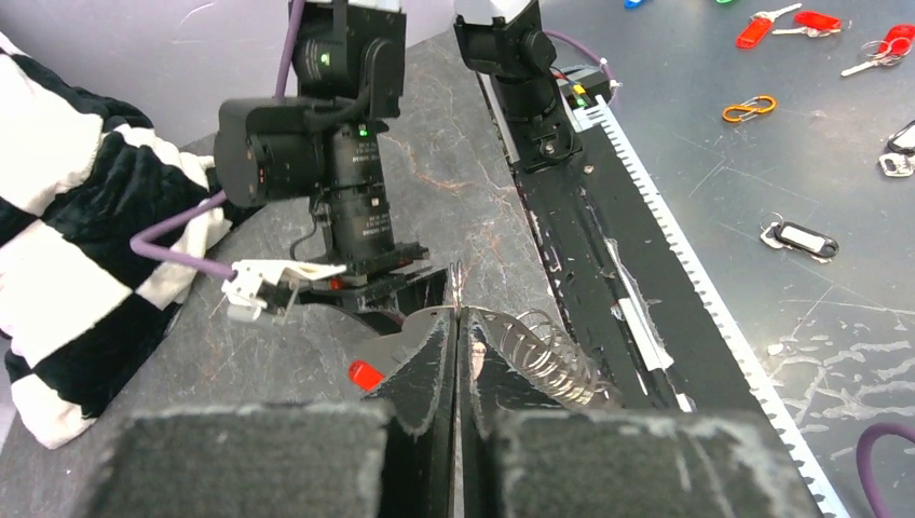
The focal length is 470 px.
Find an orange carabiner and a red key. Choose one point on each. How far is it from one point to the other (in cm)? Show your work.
Orange carabiner: pixel (751, 108), depth ≈ 48.1 cm
Red key: pixel (818, 21), depth ≈ 50.9 cm
Difference across the image ≈ 14.0 cm
Depth difference = 50.9 - 48.1 = 2.8 cm
Straight-line distance = sqrt(difference across the image^2 + depth difference^2) = sqrt(14.0^2 + 2.8^2) = 14.3 cm
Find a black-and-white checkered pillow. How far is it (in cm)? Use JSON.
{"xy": [96, 178], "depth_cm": 52.8}
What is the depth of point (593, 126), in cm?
53.9
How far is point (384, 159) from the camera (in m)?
0.631
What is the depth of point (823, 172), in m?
0.423
